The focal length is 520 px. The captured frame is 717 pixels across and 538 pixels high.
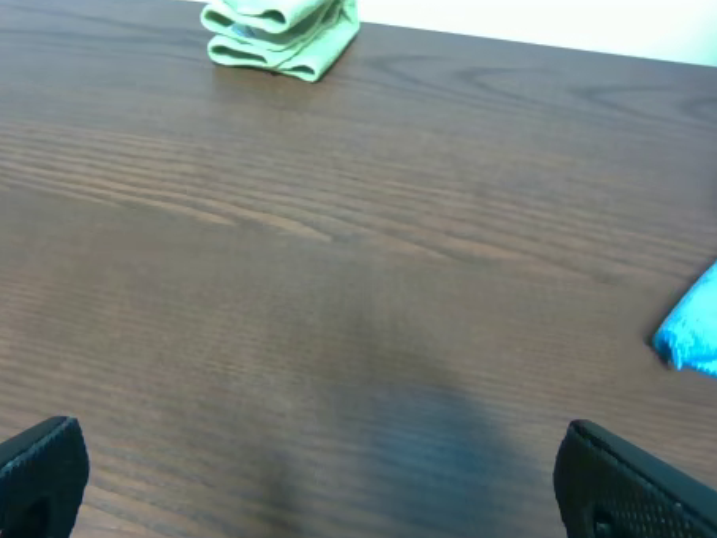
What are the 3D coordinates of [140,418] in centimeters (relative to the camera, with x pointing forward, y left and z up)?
(22.7, 10.0, -6.8)

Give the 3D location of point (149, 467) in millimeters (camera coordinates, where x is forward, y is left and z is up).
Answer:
(213, 90, -85)

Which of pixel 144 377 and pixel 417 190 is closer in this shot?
pixel 144 377

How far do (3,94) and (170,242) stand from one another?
0.238 m

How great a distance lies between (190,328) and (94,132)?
206mm

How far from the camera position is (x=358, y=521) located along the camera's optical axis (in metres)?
0.210

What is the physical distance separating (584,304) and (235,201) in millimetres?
223

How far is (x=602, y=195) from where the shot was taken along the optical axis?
0.383 meters

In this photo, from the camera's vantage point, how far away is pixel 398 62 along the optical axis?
0.498m

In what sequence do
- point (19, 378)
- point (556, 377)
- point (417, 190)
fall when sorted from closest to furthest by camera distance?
1. point (19, 378)
2. point (556, 377)
3. point (417, 190)

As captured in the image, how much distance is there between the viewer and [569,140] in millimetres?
430

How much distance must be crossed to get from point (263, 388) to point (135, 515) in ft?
0.248

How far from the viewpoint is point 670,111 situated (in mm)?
481

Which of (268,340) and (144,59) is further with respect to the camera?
(144,59)

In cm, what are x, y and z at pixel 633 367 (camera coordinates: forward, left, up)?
(28.0, -14.3, -5.2)

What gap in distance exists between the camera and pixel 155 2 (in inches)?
21.67

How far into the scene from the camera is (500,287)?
0.309 metres

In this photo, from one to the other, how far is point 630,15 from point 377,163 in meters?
0.366

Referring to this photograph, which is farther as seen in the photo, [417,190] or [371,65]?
[371,65]

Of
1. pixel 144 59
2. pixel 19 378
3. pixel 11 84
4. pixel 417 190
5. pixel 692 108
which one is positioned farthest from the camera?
pixel 692 108

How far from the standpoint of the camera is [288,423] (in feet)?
0.770

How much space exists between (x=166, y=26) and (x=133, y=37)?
0.132ft

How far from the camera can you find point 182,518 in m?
0.201
